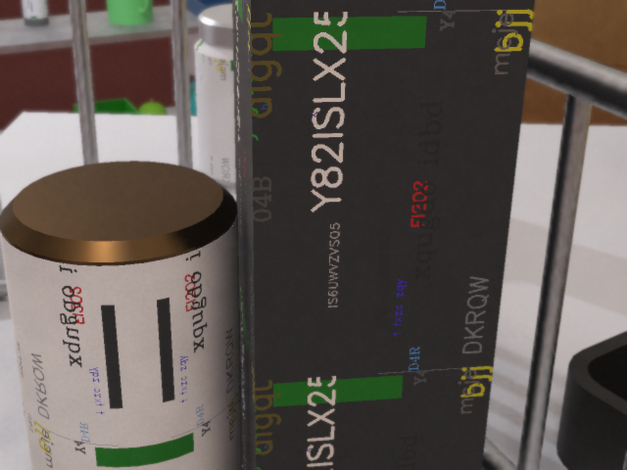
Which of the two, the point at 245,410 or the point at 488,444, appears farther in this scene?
the point at 488,444

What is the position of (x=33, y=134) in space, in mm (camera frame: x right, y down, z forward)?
(-200, -72, 681)

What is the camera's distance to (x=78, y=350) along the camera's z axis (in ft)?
0.826

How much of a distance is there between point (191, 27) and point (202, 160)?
1279mm

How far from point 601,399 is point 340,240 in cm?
13.6

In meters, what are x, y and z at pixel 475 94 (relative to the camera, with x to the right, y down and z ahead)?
(0.040, -0.035, 0.236)

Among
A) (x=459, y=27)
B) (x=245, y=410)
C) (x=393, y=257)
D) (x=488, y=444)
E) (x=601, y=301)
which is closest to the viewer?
(x=459, y=27)

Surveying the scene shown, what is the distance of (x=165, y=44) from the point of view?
354.4 centimetres

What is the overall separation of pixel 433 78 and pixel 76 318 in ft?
0.360

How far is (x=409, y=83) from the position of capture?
0.763 feet

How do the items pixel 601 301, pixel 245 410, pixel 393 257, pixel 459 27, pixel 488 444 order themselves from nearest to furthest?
pixel 459 27, pixel 393 257, pixel 245 410, pixel 488 444, pixel 601 301

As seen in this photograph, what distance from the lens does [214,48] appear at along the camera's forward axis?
0.565 meters

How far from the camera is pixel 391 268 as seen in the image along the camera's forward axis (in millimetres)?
254

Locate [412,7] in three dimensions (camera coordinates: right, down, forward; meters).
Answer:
(0.023, -0.054, 0.225)

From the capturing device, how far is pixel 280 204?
24.1 cm

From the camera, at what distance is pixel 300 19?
0.222m

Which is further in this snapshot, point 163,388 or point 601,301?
point 601,301

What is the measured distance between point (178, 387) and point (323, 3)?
0.111 metres

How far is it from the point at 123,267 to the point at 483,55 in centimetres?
10.4

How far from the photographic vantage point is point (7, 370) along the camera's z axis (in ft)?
1.335

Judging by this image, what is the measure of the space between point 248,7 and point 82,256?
0.244 ft

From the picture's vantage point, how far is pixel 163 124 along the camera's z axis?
706 mm

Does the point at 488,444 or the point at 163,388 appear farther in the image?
the point at 488,444
